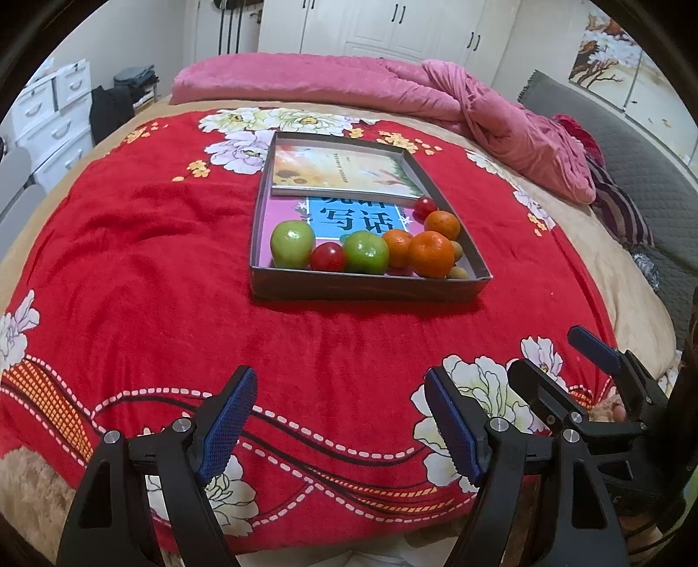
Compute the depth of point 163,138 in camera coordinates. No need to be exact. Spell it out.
thirty-four centimetres
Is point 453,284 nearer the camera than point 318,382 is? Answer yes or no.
no
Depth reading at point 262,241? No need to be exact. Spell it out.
twenty-four centimetres
